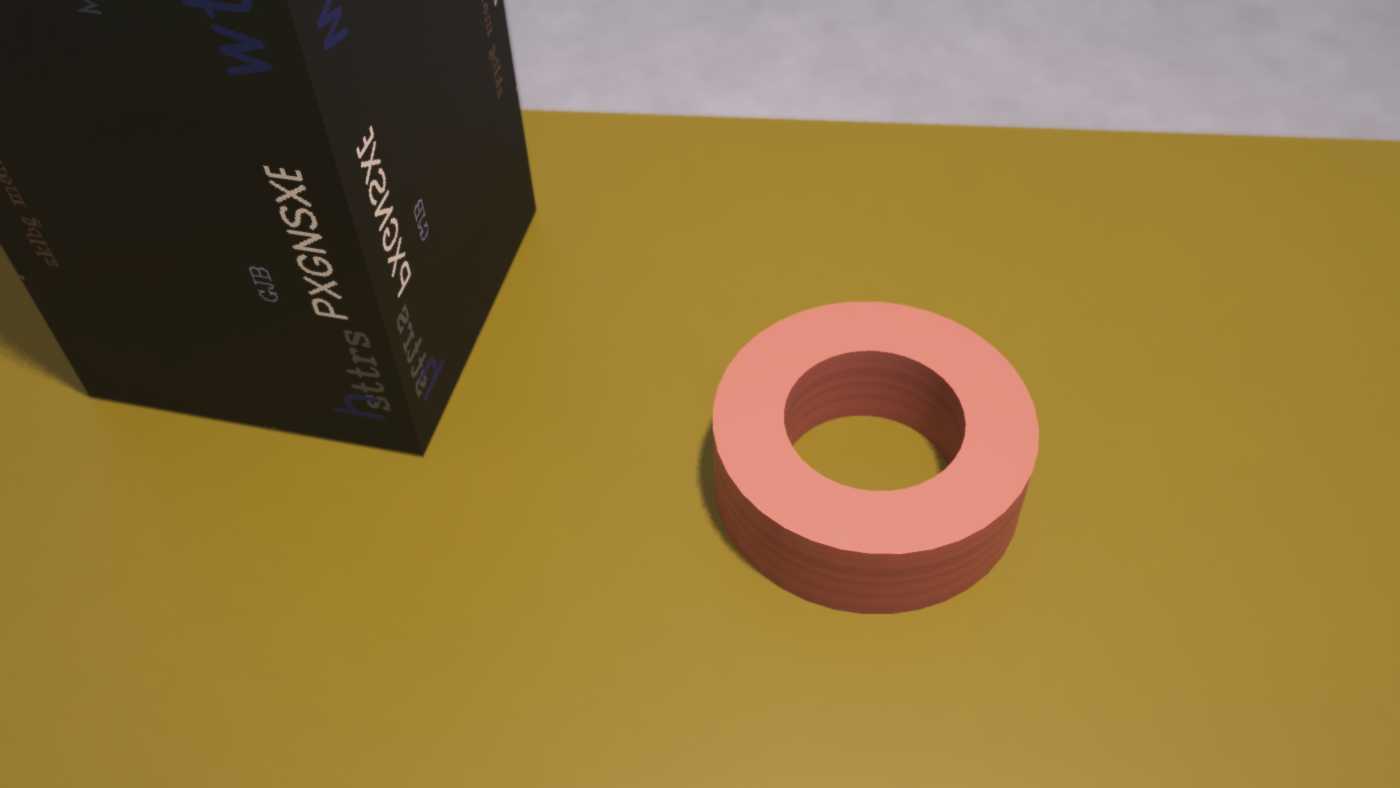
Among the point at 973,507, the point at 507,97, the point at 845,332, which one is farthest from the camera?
the point at 507,97

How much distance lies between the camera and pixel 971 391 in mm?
236

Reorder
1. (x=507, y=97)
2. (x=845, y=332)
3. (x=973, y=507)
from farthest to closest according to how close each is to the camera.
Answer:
(x=507, y=97) → (x=845, y=332) → (x=973, y=507)

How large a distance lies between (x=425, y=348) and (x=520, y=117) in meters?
0.060

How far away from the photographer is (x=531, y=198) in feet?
0.957

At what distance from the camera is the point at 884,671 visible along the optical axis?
221mm

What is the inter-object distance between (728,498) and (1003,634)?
5.3cm

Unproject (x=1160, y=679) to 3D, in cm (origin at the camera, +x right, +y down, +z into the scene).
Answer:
(7.7, 4.8, 21.9)

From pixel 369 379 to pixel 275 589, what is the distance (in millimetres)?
41

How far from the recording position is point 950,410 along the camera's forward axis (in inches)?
9.45

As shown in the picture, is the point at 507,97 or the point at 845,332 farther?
the point at 507,97

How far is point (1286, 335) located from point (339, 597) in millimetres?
193

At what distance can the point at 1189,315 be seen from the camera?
0.894ft

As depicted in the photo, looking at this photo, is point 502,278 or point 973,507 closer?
point 973,507

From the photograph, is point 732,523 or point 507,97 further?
point 507,97

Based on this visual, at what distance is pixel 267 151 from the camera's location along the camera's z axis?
198mm

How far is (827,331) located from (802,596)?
5.0cm

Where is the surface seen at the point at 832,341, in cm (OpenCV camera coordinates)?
(2.5, -1.0, 24.4)

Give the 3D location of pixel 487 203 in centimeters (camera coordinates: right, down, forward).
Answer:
(-4.3, -3.8, 26.4)

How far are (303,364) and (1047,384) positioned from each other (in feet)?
0.468

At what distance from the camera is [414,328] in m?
0.238

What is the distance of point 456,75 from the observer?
23.8cm

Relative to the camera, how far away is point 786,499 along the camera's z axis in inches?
8.71
